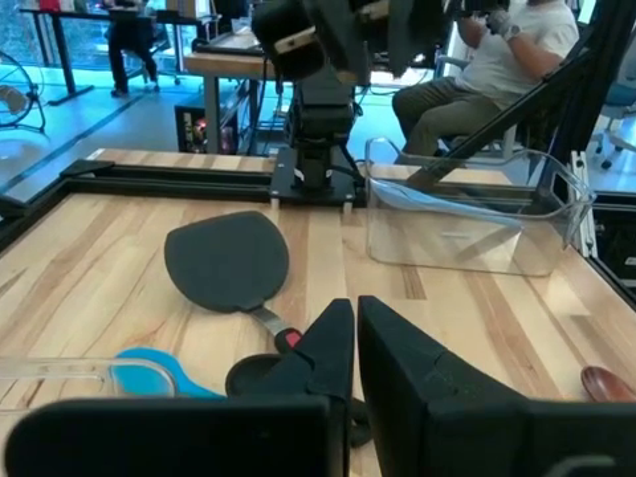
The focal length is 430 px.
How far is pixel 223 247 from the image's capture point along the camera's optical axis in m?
0.452

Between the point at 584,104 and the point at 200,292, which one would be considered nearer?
the point at 200,292

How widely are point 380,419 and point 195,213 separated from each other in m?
0.558

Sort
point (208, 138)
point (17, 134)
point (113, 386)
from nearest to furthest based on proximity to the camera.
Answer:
1. point (113, 386)
2. point (208, 138)
3. point (17, 134)

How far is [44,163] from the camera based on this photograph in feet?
9.170

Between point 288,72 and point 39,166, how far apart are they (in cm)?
300.0

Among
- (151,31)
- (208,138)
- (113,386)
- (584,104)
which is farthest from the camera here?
(151,31)

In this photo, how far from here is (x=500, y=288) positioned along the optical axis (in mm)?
493

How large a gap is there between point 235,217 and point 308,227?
136 mm

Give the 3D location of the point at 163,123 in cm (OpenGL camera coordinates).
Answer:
(-127.2, 94.5, -353.6)

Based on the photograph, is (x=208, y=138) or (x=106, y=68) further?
(x=106, y=68)

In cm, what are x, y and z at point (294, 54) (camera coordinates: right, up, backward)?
(-1.9, 14.8, -34.6)

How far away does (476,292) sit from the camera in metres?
0.483

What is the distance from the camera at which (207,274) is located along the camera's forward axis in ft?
1.415

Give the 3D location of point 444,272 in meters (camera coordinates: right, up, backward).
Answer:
(0.151, -0.040, -0.514)

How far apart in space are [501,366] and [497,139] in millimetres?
333

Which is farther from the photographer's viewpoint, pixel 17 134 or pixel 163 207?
pixel 17 134

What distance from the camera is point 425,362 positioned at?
0.230ft

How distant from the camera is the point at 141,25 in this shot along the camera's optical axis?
372.3 cm

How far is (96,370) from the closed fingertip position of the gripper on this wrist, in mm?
328

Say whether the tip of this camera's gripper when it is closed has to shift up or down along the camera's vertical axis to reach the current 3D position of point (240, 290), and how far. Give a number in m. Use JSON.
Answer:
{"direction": "down", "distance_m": 0.033}

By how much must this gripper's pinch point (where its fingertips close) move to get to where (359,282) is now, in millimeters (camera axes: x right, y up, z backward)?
(37, -30, -376)

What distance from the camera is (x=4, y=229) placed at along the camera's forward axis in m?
0.513

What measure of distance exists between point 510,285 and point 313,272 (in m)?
0.231

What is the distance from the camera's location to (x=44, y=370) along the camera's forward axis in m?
0.354

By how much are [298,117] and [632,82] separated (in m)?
3.817

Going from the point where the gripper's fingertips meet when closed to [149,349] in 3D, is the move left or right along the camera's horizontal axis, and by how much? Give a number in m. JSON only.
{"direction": "left", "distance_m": 0.156}
